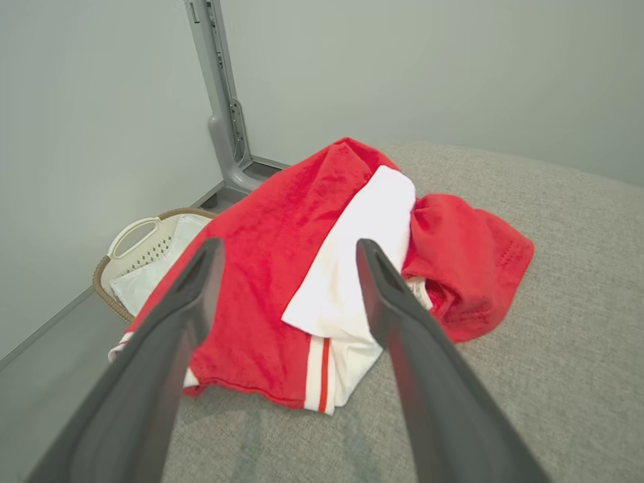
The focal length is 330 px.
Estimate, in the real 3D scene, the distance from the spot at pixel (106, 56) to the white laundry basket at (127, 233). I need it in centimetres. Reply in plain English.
The direct distance between the spot at pixel (106, 56) and the white laundry basket at (127, 233) works out to 31.9 cm.

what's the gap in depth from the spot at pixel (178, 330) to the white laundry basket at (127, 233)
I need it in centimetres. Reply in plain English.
Along the viewing axis, the white laundry basket at (127, 233) lies beyond the spot at pixel (178, 330) by 54.2 cm.

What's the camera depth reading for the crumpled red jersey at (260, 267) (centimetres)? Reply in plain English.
Looking through the camera, the crumpled red jersey at (260, 267) is about 21.6 cm away.

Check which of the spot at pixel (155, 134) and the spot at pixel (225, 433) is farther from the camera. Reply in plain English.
Ranking the spot at pixel (155, 134) and the spot at pixel (225, 433) by depth, the farther comes out as the spot at pixel (155, 134).

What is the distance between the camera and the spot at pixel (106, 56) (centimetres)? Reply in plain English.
The picture puts the spot at pixel (106, 56) at a depth of 47.4 cm.

